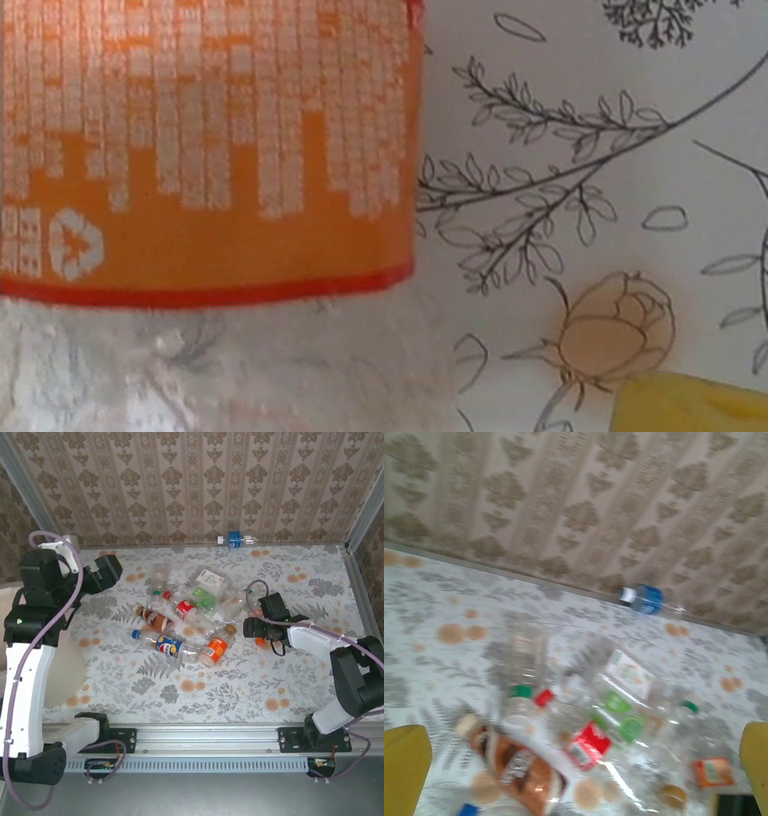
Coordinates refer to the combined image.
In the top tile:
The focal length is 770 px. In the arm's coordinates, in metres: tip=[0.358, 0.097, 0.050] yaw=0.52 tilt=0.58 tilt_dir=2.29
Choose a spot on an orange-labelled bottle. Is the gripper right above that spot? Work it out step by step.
Orange-labelled bottle: at (208, 101)
Spot straight below the gripper: (281, 413)
Gap right in the picture ≈ -0.004 m
Gap up in the picture ≈ 0.036 m
Picture right, in the arm's axes = (cos(yaw), sin(yaw)) = (cos(0.52), sin(0.52)) = (0.868, 0.497)
Picture up, in the arm's axes = (-sin(yaw), cos(yaw)) = (-0.497, 0.868)
Move = gap right × picture right + gap up × picture up = -0.004 × (0.868, 0.497) + 0.036 × (-0.497, 0.868) = (-0.021, 0.029) m
New position = tip + move = (0.358, 0.097) + (-0.021, 0.029) = (0.337, 0.126) m
Length of the move = √((-0.021)² + 0.029²) = 0.036 m
Lined up (within 0.02 m)? 0.036 ≥ 0.02, so no
